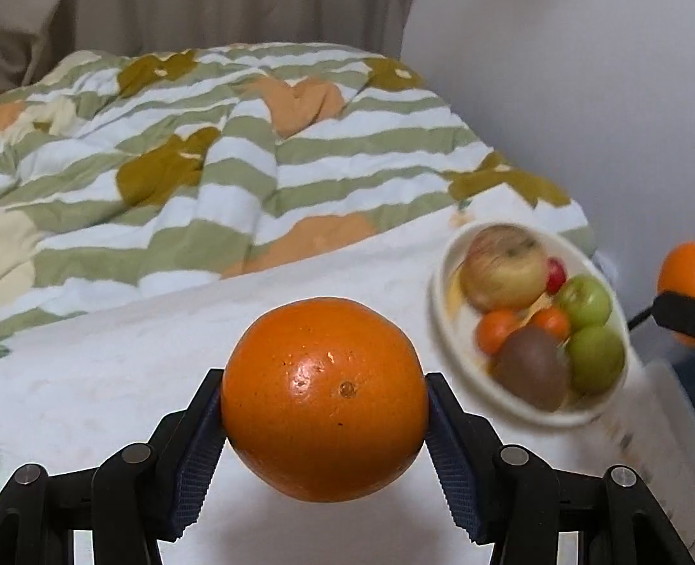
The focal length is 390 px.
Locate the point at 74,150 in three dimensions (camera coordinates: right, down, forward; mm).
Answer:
(-507, -248, 577)

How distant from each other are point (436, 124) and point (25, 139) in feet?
2.935

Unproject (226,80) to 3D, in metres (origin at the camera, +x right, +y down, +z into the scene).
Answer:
(-0.284, -0.485, 0.820)

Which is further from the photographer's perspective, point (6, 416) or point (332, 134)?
point (332, 134)

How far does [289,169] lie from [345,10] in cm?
89.5

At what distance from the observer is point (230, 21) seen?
1019mm

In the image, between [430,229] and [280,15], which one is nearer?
[430,229]

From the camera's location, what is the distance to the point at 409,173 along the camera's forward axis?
2.216 feet

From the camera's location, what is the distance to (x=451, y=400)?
0.099m

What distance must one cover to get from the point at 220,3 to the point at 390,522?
4.387 feet

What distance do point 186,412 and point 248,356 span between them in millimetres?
22

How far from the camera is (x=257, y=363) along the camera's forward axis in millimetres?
91

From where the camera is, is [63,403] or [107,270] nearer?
[63,403]

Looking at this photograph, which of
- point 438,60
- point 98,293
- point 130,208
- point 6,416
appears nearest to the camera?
point 6,416

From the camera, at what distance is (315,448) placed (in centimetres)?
8.4

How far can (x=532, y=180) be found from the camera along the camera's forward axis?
1.997 feet

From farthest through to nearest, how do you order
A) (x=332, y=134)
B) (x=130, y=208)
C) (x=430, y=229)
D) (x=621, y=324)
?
1. (x=332, y=134)
2. (x=130, y=208)
3. (x=430, y=229)
4. (x=621, y=324)

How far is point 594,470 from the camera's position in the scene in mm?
249

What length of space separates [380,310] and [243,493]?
0.172 meters

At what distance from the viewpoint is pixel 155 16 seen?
0.909 m

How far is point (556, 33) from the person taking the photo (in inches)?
26.67

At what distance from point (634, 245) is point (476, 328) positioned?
67.2cm

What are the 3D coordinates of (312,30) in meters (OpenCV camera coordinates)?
(-0.115, -0.891, 1.182)
